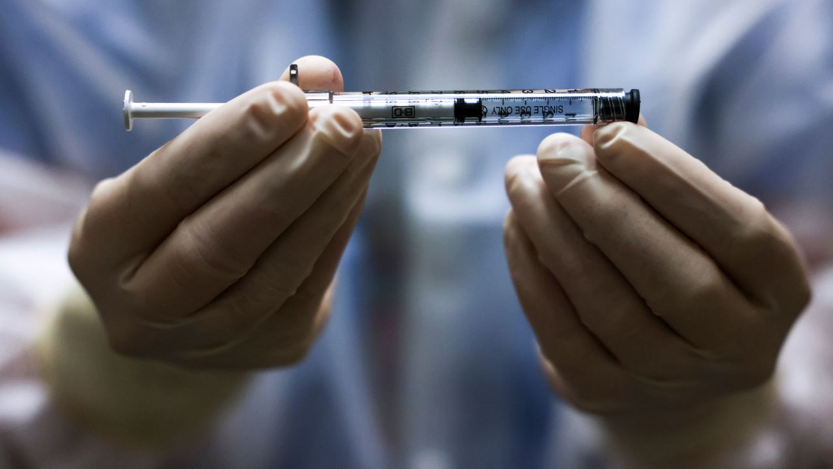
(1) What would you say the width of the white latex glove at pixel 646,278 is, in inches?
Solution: 3.1in
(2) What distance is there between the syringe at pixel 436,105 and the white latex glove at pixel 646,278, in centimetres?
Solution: 6.2cm
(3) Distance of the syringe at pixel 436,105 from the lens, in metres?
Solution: 0.162m
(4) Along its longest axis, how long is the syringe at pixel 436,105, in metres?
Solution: 0.120m
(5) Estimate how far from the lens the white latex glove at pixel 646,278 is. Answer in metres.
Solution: 0.155m
